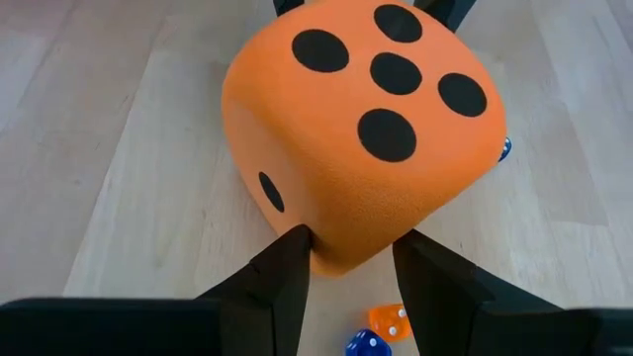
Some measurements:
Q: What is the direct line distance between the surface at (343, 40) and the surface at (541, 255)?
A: 18.6 centimetres
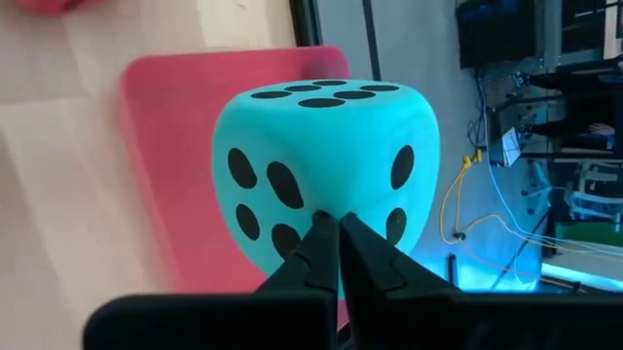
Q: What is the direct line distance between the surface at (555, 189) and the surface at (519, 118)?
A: 126.1 centimetres
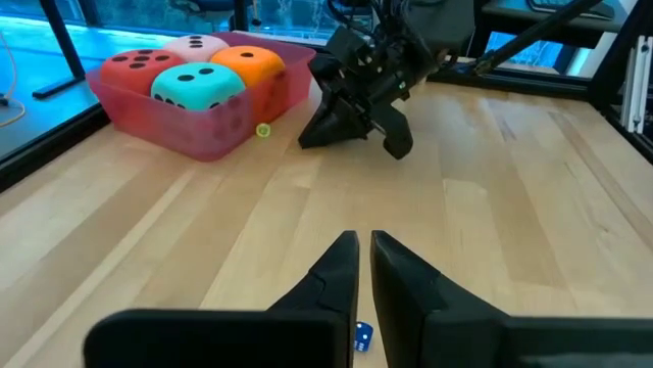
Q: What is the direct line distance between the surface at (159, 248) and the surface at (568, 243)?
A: 37.7 centimetres
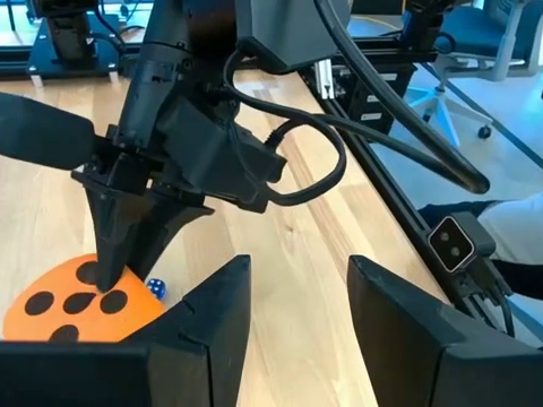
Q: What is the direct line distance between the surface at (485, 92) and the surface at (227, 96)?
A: 224.8 centimetres
